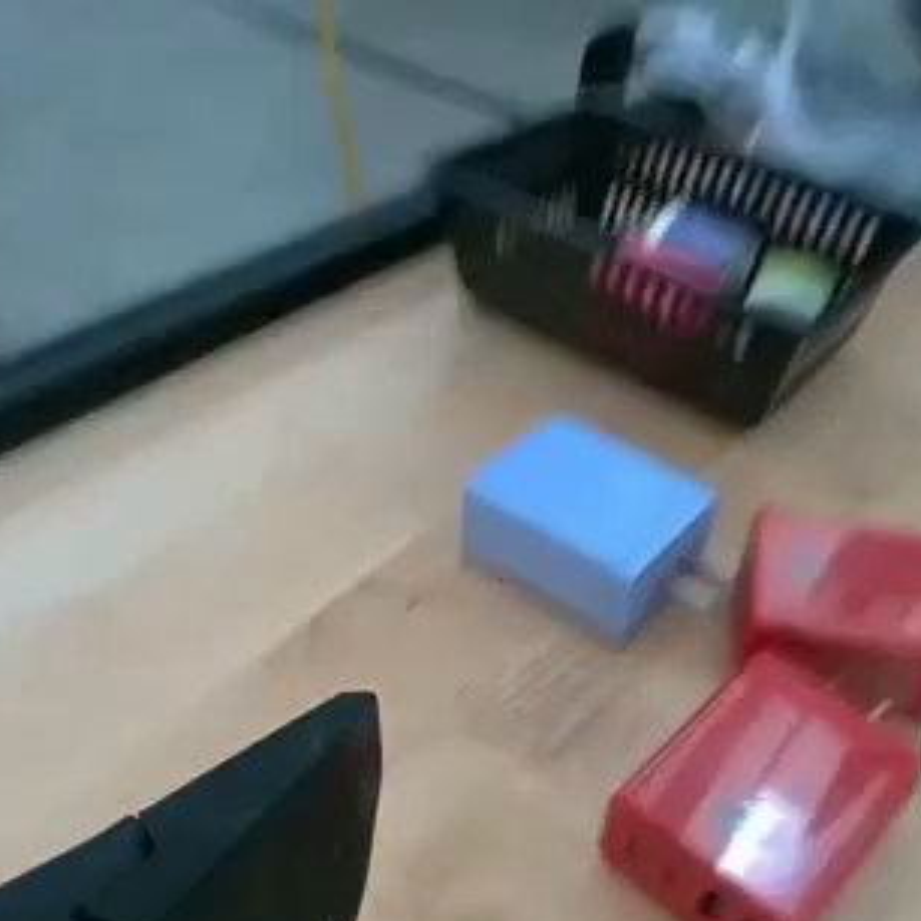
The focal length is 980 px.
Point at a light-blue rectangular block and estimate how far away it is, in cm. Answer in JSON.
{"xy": [591, 519], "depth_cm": 25.4}
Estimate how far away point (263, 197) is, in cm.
232.9
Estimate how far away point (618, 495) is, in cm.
26.1
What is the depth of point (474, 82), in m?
3.014
